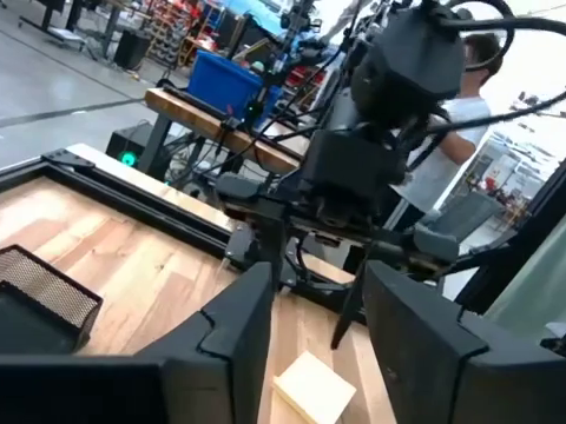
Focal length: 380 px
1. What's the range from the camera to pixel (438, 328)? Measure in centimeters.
6.6 centimeters.
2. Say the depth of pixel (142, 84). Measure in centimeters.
529.2 centimeters.
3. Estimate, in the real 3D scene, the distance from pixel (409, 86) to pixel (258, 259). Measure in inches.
17.2 inches.
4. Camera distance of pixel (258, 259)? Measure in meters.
0.630 meters.
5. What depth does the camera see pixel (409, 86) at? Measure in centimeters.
24.0 centimeters.
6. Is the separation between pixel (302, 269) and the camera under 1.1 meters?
Yep.
